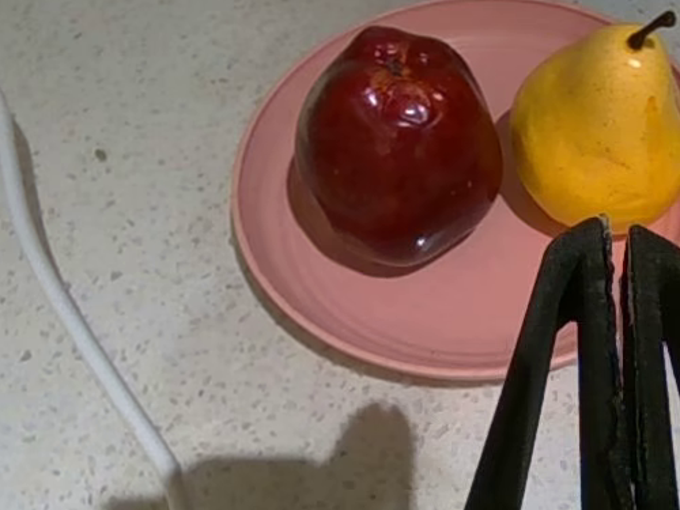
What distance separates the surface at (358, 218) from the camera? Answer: The camera is 29.0 centimeters from the surface at (358, 218).
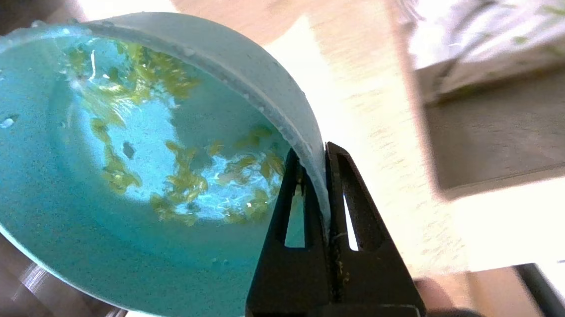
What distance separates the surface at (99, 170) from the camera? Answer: The camera is 15.9 centimeters from the surface at (99, 170).
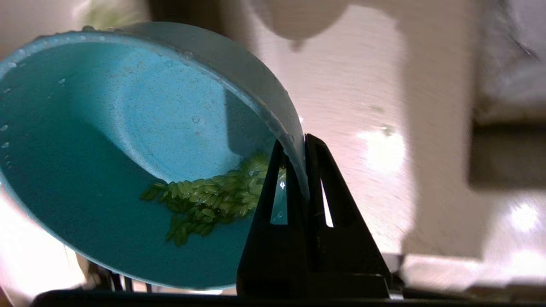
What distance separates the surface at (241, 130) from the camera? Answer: The camera is 15.8 centimeters from the surface at (241, 130).
